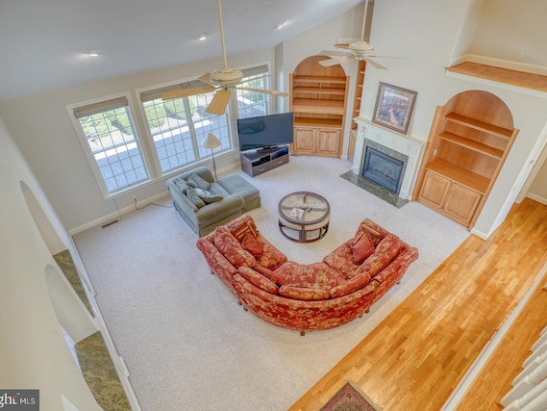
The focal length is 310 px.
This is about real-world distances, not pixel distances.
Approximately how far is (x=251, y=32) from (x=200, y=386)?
5728mm

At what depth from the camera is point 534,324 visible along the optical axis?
2270mm

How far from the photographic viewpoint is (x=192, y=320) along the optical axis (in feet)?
15.8

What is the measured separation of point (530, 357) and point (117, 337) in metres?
4.81

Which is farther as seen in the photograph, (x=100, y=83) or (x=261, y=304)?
(x=100, y=83)

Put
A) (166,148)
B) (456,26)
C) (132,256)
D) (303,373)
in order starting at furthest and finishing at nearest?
(166,148)
(132,256)
(456,26)
(303,373)

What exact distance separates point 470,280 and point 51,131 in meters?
7.63

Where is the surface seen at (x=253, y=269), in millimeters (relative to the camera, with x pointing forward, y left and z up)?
(4559, 290, -921)

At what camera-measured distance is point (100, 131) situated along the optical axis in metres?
6.17

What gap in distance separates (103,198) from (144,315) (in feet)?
9.56

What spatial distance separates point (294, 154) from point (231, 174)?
2.05m

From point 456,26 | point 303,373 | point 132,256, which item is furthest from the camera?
point 132,256

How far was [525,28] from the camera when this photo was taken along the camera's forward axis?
486 centimetres

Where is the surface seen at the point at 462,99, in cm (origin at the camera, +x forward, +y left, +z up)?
(593, -364, 203)

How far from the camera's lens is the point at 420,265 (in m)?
5.51

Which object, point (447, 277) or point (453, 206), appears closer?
point (447, 277)

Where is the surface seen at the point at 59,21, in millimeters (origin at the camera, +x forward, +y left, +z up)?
(2997, 2016, 1729)

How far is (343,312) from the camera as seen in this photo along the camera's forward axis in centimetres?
415

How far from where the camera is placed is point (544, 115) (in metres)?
4.60

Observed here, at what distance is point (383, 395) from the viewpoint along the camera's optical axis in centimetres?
385

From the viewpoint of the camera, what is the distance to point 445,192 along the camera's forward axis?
637 cm

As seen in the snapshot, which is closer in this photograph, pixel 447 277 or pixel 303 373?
pixel 303 373

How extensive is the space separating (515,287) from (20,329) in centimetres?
632
